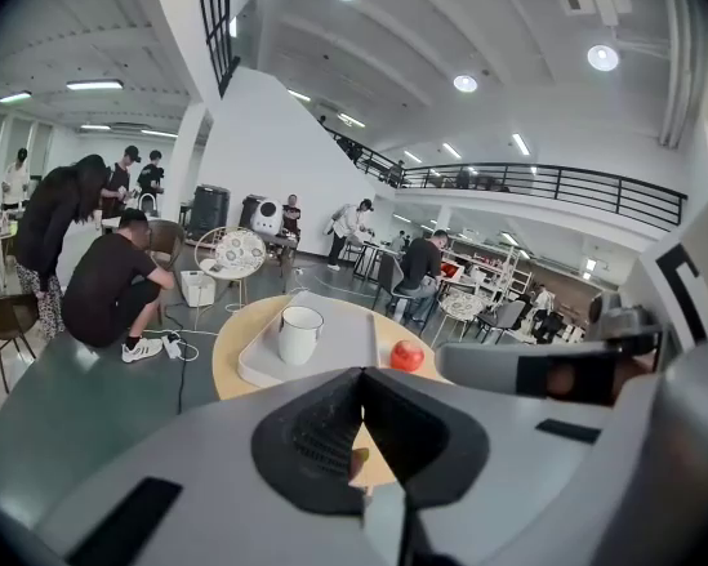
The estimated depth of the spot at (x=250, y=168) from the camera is 3221 millimeters.
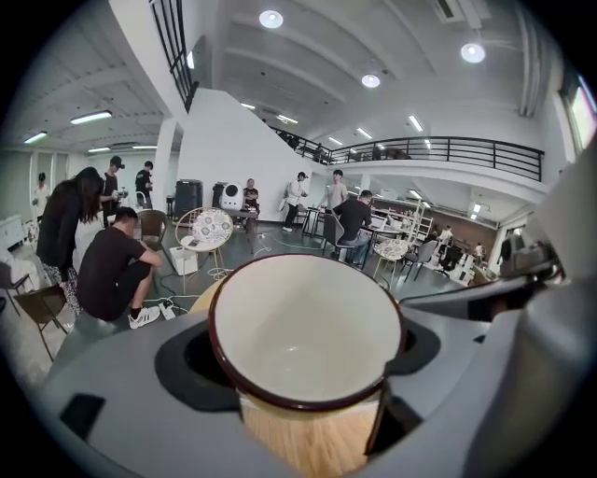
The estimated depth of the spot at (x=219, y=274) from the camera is 1440 millimeters.
